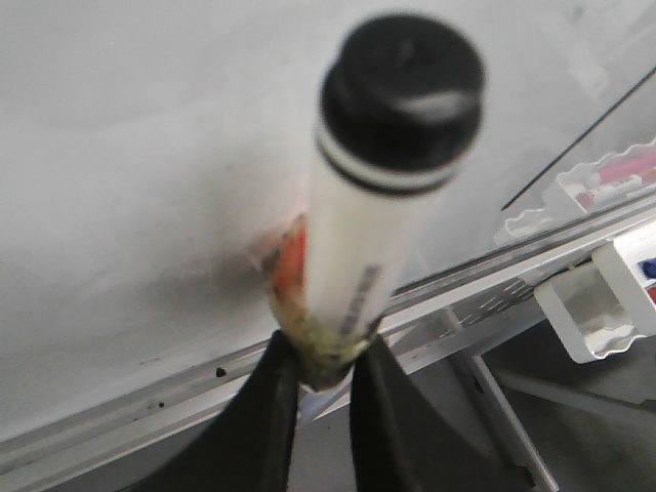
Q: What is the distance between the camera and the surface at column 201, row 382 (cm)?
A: 17.3 cm
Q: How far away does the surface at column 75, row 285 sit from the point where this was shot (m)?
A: 0.087 m
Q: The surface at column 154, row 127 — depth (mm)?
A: 62 mm
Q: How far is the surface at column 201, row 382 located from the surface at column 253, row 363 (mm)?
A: 19 mm
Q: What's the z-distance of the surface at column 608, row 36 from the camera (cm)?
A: 9.4 cm
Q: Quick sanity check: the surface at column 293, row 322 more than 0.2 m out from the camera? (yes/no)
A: No
